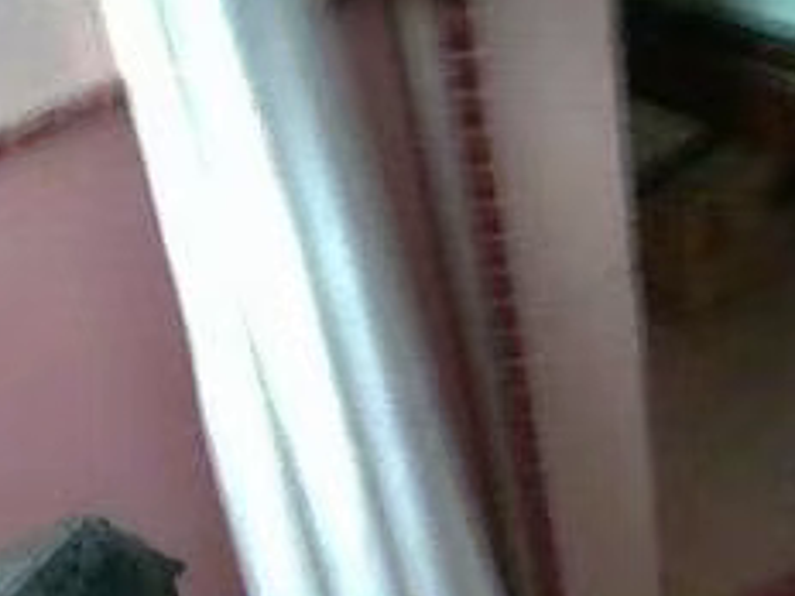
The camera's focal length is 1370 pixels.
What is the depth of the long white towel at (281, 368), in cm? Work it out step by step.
Real size ≈ 9.9 cm
Opposite edges: (199, 393), (415, 328)
Apparent size = √((415 − 199)² + (393 − 328)²) = 226 px
Distance = focal length × real size / apparent size = 1370 × 9.9 / 226 = 60.0 cm
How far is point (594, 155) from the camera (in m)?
0.746
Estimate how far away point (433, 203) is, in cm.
71.8
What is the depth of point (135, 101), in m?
0.506
